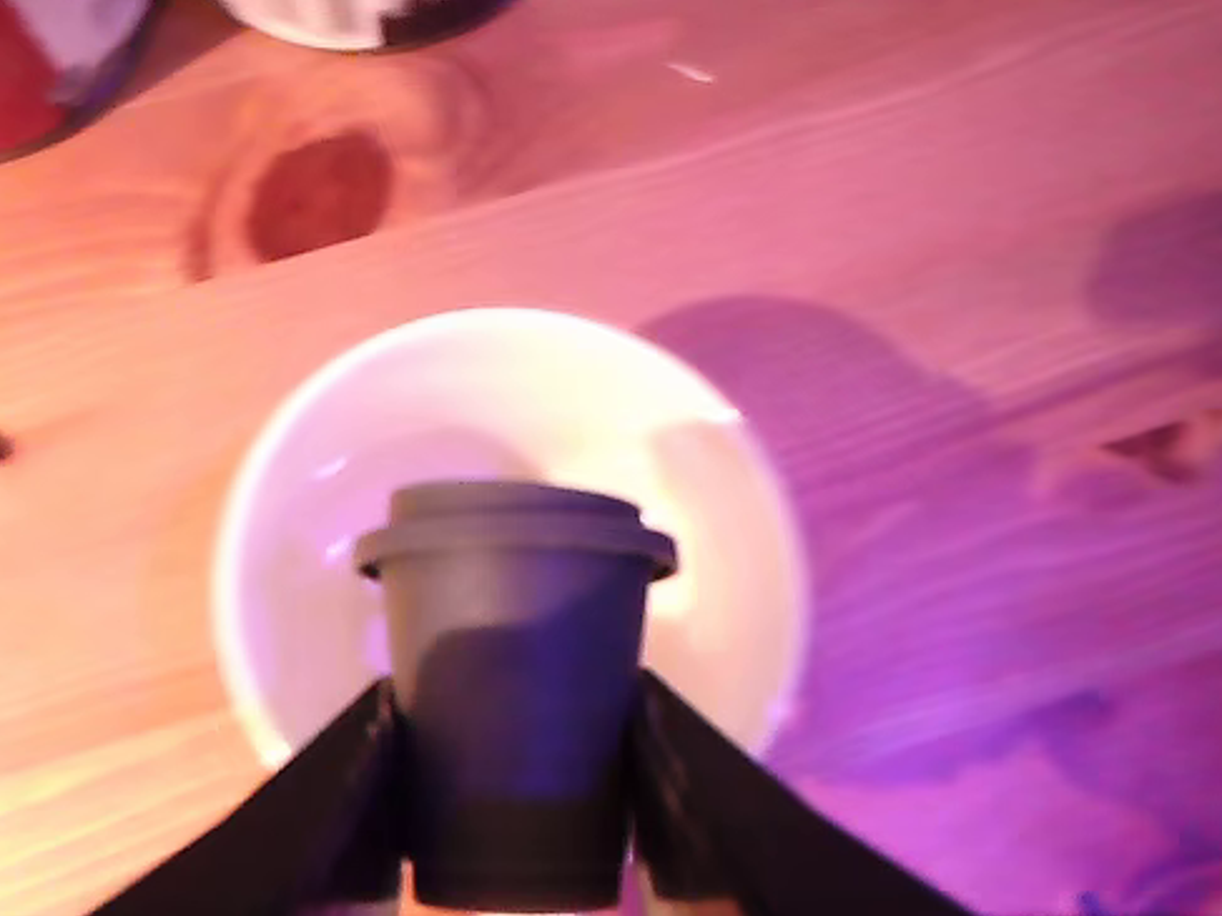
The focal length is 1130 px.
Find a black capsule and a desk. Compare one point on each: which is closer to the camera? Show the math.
Black capsule: pixel (515, 688), depth: about 10.8 cm
Desk: pixel (962, 171), depth: about 26.3 cm
Compare the depths: 10.8 < 26.3
Closer to the camera: black capsule
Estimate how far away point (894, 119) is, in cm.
26.7
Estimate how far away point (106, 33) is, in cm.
25.3
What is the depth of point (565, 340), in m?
0.171
